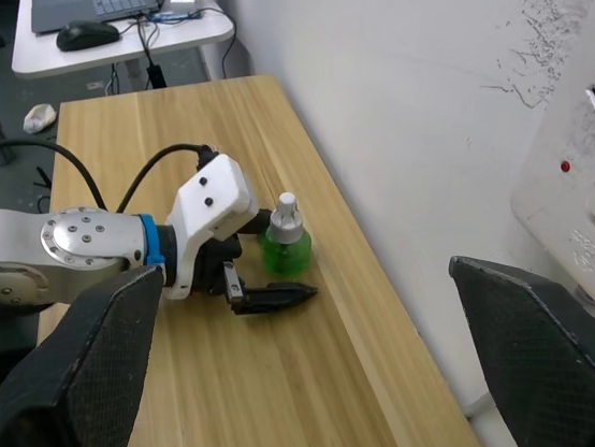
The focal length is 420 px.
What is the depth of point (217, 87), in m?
0.63
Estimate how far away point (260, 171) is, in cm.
49.8
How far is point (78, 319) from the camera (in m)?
0.07
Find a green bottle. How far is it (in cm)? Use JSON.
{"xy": [287, 242], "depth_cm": 38.2}
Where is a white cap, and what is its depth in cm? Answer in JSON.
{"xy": [287, 219], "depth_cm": 37.1}
